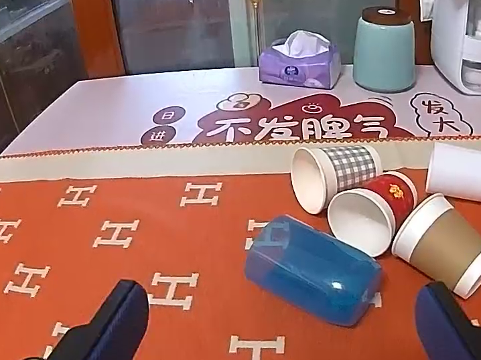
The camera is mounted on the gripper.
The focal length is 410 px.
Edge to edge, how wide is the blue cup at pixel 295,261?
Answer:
67 millimeters
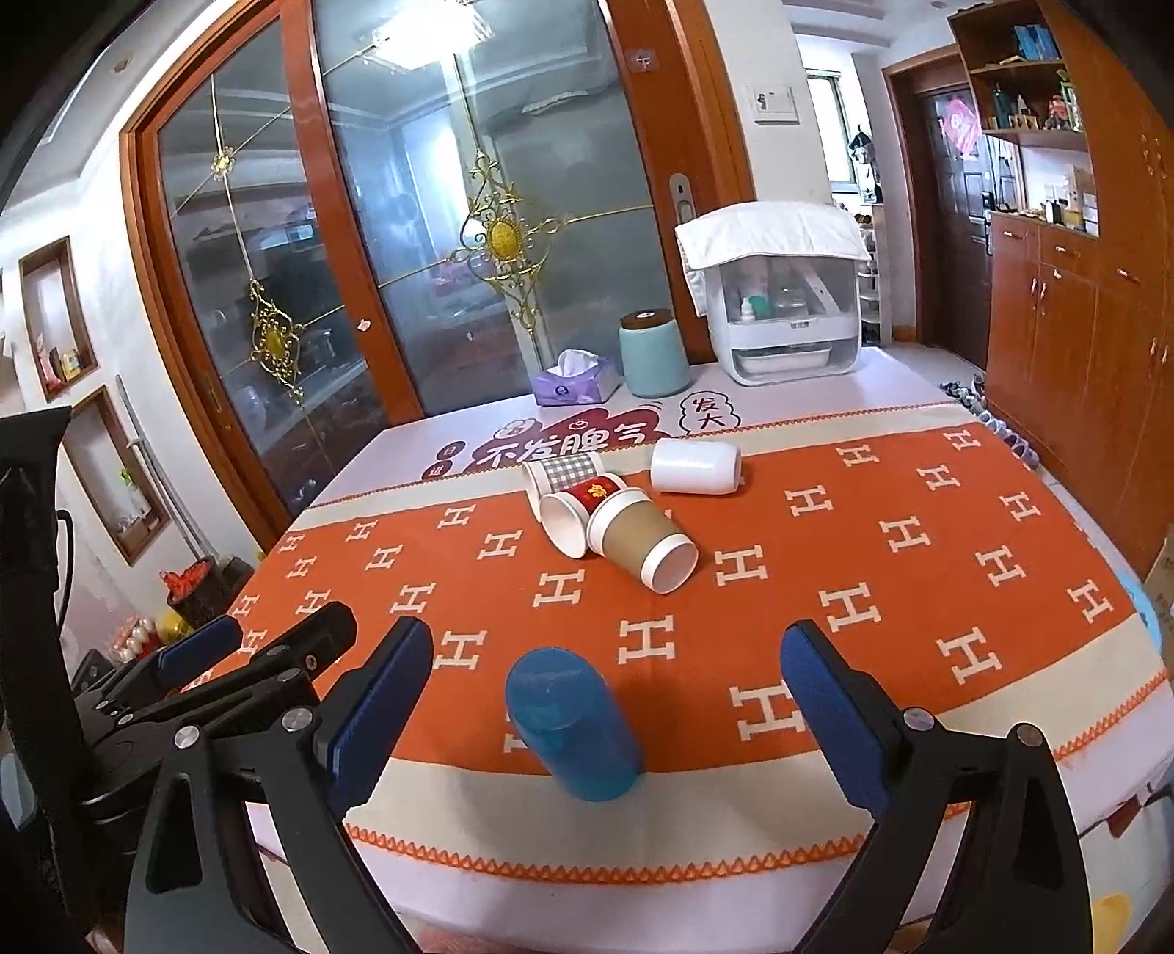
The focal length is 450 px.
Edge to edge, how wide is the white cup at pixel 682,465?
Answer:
59 millimeters
